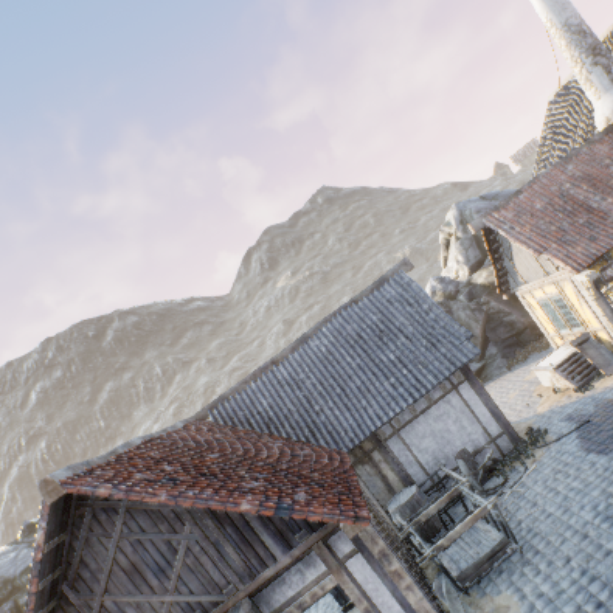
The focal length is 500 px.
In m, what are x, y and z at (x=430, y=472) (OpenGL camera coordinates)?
(3.35, -4.50, -12.63)

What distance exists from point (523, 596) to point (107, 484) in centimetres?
670

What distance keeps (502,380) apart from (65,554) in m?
17.2

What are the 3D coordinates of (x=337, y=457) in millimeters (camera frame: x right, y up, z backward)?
(722, -3444, -10895)

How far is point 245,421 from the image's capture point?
540 inches

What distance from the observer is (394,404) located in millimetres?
12114

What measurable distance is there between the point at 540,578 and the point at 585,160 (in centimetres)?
1334

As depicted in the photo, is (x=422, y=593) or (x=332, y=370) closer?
(x=422, y=593)

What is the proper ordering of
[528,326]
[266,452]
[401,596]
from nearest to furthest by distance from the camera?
[401,596] → [266,452] → [528,326]

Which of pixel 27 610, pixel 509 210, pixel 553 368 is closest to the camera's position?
pixel 27 610

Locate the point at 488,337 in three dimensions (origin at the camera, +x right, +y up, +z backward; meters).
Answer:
(8.46, -1.51, -22.21)

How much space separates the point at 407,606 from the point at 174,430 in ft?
22.6

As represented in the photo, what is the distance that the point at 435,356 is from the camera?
41.2 feet

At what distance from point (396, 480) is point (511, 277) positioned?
8.72 meters

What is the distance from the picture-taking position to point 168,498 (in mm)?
6659

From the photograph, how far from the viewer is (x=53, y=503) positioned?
6776 millimetres

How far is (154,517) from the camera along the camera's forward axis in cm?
728

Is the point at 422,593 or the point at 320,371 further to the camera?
the point at 320,371

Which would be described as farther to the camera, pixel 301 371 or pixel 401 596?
pixel 301 371

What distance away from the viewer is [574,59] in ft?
54.0

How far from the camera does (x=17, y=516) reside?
79.6 metres

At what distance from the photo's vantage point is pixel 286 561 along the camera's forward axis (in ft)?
23.3

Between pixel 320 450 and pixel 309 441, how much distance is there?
3.60ft
